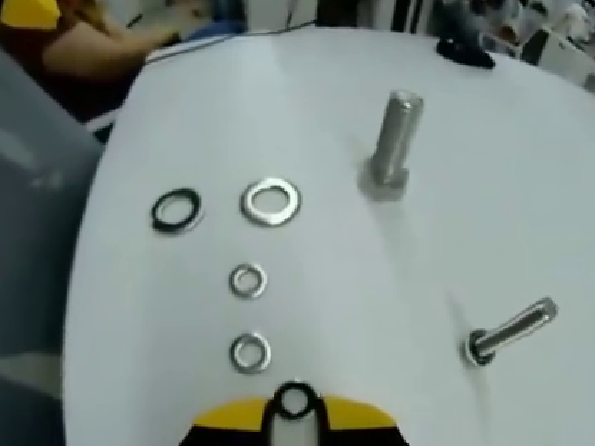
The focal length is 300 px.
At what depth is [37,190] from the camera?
16.5cm

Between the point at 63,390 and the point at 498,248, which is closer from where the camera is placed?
the point at 63,390

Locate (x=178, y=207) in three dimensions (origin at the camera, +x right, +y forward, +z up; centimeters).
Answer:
(-7.5, 18.2, 1.1)

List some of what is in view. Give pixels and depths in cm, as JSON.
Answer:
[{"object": "gripped washer", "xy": [296, 402], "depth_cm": 11.5}]

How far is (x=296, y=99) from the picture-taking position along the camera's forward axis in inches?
10.23

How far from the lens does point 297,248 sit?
164 millimetres

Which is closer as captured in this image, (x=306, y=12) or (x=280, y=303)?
(x=280, y=303)

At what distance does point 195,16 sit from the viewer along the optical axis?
310.9 centimetres

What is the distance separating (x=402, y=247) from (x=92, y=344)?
0.18 meters

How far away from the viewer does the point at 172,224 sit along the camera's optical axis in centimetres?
17.1

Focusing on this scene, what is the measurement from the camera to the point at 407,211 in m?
0.18

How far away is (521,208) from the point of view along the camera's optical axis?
0.19 metres

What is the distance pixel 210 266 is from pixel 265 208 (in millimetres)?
48

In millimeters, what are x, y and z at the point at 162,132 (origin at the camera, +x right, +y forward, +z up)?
(-113, 235, 80)

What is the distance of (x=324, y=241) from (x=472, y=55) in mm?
417

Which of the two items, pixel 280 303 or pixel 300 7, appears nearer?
pixel 280 303

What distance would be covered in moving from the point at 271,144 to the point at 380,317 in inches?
5.64

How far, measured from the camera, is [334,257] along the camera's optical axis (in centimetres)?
16.1
